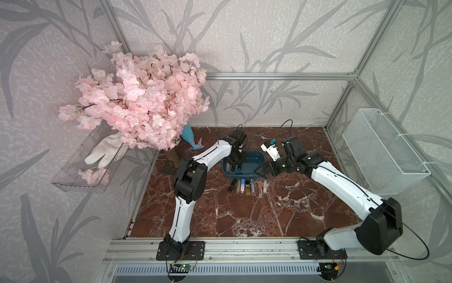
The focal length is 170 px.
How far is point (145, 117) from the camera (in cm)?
60.0
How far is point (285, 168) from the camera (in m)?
0.673
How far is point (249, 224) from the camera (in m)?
0.823
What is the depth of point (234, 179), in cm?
95.7
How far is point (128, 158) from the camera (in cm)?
90.8
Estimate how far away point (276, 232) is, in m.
0.800
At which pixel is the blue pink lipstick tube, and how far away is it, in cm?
(242, 181), 94.8 cm
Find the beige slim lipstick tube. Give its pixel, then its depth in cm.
(238, 185), 93.7 cm
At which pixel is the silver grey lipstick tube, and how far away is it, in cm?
(252, 182), 94.4 cm
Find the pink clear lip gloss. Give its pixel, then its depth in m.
(260, 184), 0.942 m
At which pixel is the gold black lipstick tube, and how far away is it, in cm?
(247, 181), 95.1 cm
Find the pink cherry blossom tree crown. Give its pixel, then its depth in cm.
(151, 111), 64.9 cm
